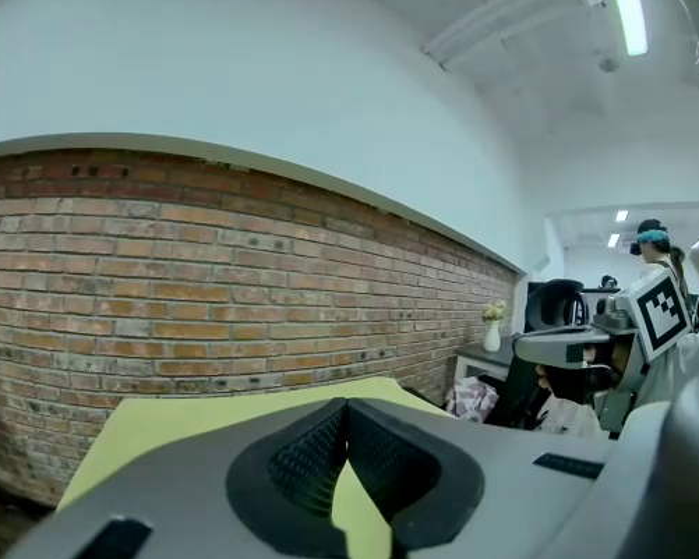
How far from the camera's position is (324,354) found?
75.9 centimetres

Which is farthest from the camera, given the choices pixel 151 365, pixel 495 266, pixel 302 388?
pixel 495 266

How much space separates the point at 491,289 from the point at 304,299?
5.379ft

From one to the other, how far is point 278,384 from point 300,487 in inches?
27.44

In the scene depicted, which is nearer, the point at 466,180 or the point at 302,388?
the point at 302,388

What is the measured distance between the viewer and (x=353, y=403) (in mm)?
96

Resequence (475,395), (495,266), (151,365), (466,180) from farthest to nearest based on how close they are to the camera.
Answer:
(495,266)
(466,180)
(475,395)
(151,365)

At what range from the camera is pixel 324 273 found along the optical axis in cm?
76.7

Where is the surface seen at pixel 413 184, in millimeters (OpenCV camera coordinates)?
(274, -408, 850)

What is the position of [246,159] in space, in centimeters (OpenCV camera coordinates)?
(-29.7, -35.7, 53.8)

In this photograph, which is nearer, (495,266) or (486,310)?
(486,310)

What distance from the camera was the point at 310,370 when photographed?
0.726 metres

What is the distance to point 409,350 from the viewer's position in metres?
1.019

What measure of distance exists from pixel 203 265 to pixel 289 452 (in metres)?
0.648

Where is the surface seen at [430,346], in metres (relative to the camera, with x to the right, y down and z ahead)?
(0.462, 0.376, 1.118)

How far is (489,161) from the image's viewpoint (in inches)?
53.59

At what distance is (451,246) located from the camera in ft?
4.074

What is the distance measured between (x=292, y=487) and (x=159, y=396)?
72.8 cm

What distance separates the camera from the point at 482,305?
1.498 metres

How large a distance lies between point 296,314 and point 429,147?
989mm

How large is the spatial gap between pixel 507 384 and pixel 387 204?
74.9cm

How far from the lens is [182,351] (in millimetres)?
499

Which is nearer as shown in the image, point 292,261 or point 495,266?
point 292,261
